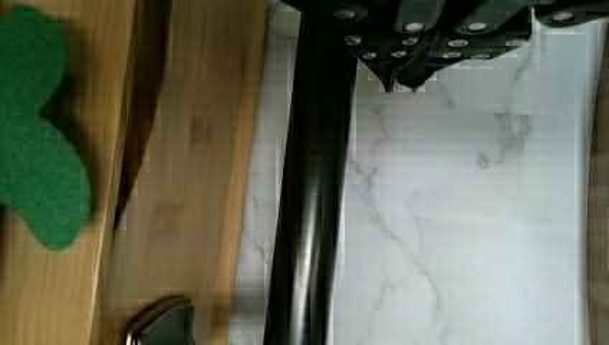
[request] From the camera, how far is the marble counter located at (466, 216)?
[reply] It's roughly 0.225 metres from the lens.
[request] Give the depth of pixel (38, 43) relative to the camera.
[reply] 0.104 metres.
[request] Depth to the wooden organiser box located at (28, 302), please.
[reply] Estimated at 0.112 metres.
